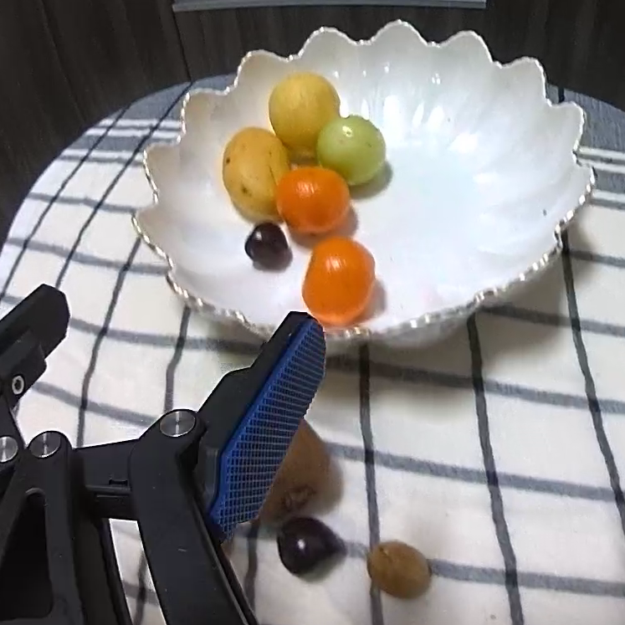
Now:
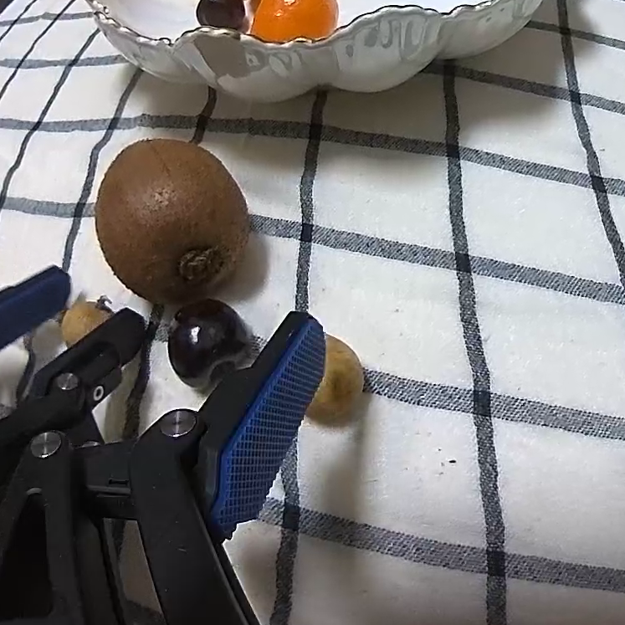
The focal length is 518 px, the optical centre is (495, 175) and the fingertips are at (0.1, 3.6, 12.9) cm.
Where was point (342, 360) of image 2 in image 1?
[408, 554]
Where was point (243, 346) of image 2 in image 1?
[337, 550]
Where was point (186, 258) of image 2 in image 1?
[291, 497]
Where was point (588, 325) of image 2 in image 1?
[587, 518]
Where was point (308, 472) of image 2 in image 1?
out of view
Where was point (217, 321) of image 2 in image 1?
[316, 535]
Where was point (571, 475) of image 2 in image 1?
[577, 621]
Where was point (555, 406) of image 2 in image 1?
[564, 576]
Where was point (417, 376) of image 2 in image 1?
[465, 562]
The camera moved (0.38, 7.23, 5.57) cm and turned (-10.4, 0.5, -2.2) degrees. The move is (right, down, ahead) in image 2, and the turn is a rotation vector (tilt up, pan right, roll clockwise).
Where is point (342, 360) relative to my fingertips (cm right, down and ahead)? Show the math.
In image 1: (408, 554)
Lens distortion: too large to triangulate
Depth ≈ 13.8 cm
Right of the camera ≈ -4.4 cm
Down from the camera ≈ 5.3 cm
Offset = (right, down, depth) - fingertips = (-4.4, 5.3, 13.8) - (0.1, 3.6, 12.9) = (-4.5, 1.7, 0.9) cm
Is that point where the fingertips would close? no
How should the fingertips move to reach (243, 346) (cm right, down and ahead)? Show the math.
In image 1: (337, 550)
Lens distortion: too large to triangulate
Depth ≈ 14.2 cm
Right of the camera ≈ -7.9 cm
Down from the camera ≈ 5.4 cm
Offset = (right, down, depth) - fingertips = (-7.9, 5.4, 14.2) - (0.1, 3.6, 12.9) = (-8.0, 1.8, 1.3) cm
Is that point where the fingertips would close? no
